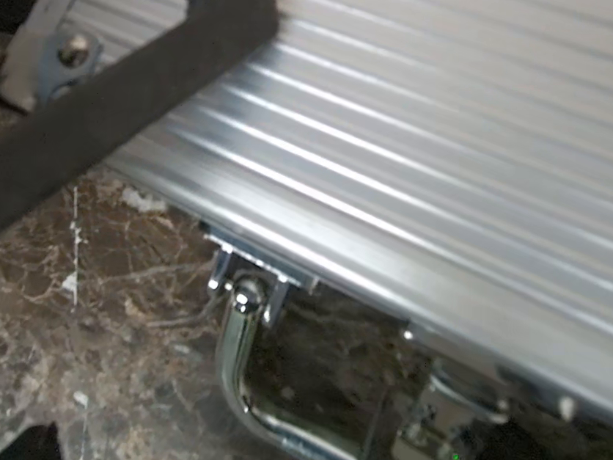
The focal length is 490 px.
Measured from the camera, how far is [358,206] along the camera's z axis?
0.08 meters

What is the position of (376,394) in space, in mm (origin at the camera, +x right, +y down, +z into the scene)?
(17, 39, 135)

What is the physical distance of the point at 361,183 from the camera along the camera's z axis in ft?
0.27

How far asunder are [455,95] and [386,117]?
0.01 m

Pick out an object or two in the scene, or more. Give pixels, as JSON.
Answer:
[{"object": "latch", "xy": [435, 420]}]

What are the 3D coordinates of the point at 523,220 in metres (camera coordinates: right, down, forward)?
(0.032, -0.002, 0.077)

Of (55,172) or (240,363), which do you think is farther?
(240,363)

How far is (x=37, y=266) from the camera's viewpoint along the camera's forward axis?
154 mm

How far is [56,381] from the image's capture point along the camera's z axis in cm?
14.8

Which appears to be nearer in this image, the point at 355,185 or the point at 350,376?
the point at 355,185

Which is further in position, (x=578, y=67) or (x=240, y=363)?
(x=240, y=363)

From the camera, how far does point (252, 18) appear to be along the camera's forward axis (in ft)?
0.27

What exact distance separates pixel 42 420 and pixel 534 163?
5.76 inches

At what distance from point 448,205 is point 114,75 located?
2.11 inches

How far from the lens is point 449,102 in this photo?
0.08 metres

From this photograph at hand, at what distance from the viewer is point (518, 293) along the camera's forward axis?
2.99 inches

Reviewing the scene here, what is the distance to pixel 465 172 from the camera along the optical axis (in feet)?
0.26

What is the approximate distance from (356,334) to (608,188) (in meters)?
0.08
